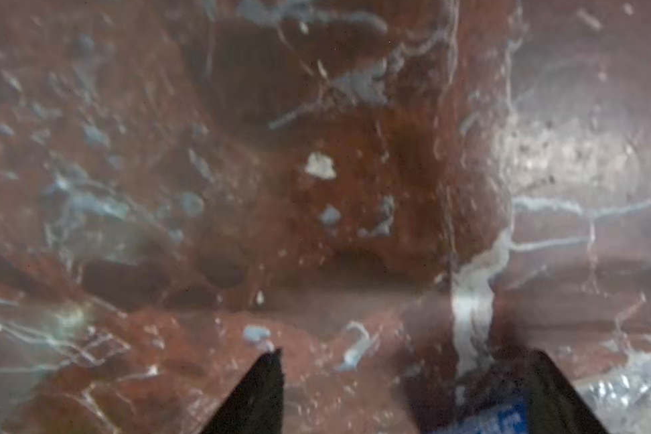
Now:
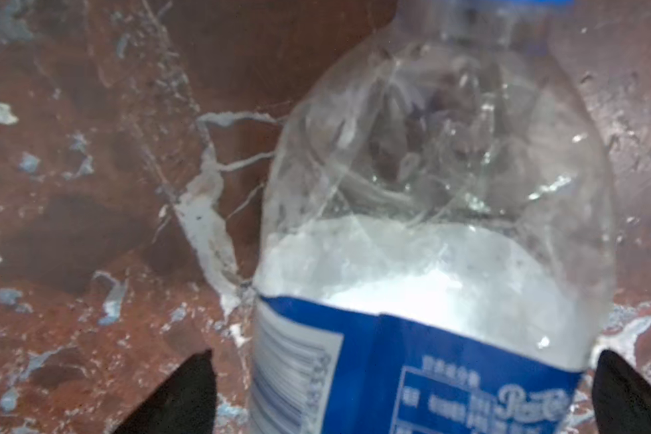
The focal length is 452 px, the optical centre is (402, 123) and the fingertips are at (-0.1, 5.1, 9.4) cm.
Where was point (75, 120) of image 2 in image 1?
[391, 184]
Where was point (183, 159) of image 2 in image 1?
[480, 233]
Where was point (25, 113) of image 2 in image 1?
[345, 170]
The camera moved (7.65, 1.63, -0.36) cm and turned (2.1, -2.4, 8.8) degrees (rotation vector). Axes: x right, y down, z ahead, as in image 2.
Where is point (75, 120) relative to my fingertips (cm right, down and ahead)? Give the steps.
Same point in image 1: (391, 184)
Lens distortion: small
Corrected for the turn = (391, 184) rotated by (-2.1, 2.4, -8.8) degrees = (421, 200)
Shift in x = 421 − 75 = 346 px
Pixels from centre = 421 − 402 = 19 px
Depth = (focal length × move right − pixels from centre × move ahead) ÷ shift = (452 × 7.65 − 19 × (-0.36)) ÷ 346 = (3457.8 − (-6.84)) ÷ 346 = 3464.64 ÷ 346 = 10.0 cm
Right of the camera = (x − centre x) × depth ÷ focal length = (75 − 402) × 10.0 ÷ 452 = -7.2 cm
Down from the camera = (y − centre y) × depth ÷ focal length = (120 − 123) × 10.0 ÷ 452 = -0.1 cm
Offset = (right, down, depth) − fingertips = (-7.2, -0.1, 10.0) − (-0.1, 5.1, 9.4) = (-7.1, -5.2, 0.6) cm
Is that point where the fingertips would close? no
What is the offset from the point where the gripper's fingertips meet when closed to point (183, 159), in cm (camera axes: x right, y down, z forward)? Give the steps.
Same point in image 1: (480, 233)
Lens distortion: small
Corrected for the turn = (480, 233) rotated by (-2.1, 2.4, -8.8) degrees = (518, 237)
Shift in x = 518 − 183 = 335 px
Pixels from centre = 518 − 402 = 116 px
Depth = (focal length × move right − pixels from centre × move ahead) ÷ shift = (452 × 7.65 − 116 × (-0.36)) ÷ 335 = (3457.8 − (-41.76)) ÷ 335 = 3499.56 ÷ 335 = 10.4 cm
Right of the camera = (x − centre x) × depth ÷ focal length = (183 − 402) × 10.4 ÷ 452 = -5.0 cm
Down from the camera = (y − centre y) × depth ÷ focal length = (159 − 123) × 10.4 ÷ 452 = 0.8 cm
Offset = (right, down, depth) − fingertips = (-5.0, 0.8, 10.4) − (-0.1, 5.1, 9.4) = (-4.9, -4.3, 1.0) cm
Is that point where the fingertips would close? no
